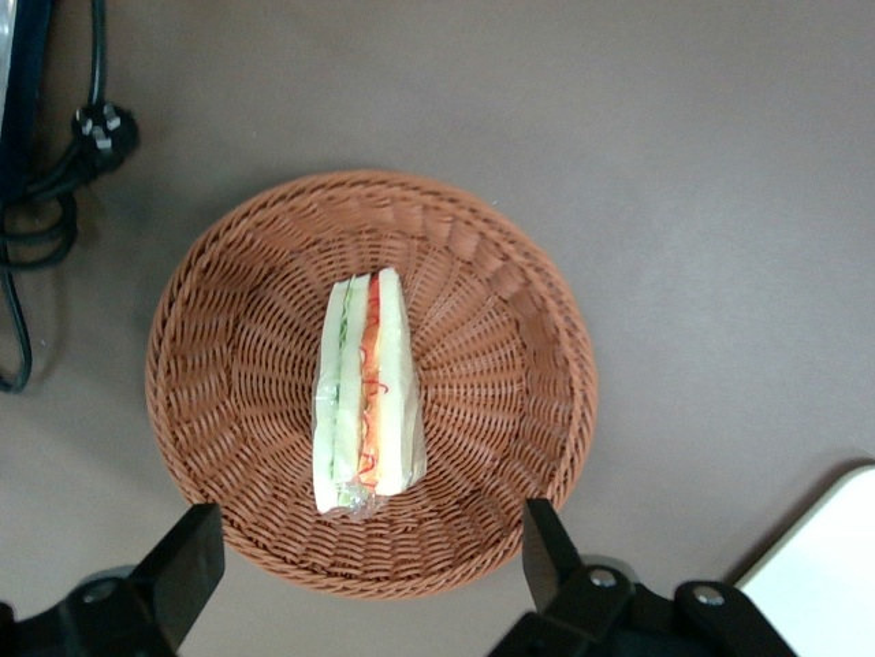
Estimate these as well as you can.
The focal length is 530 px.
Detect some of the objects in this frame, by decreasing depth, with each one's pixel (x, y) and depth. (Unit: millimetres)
white rectangular object: [815, 586]; 420 mm
brown wicker basket: [502, 348]; 373 mm
wrapped sandwich: [368, 440]; 288 mm

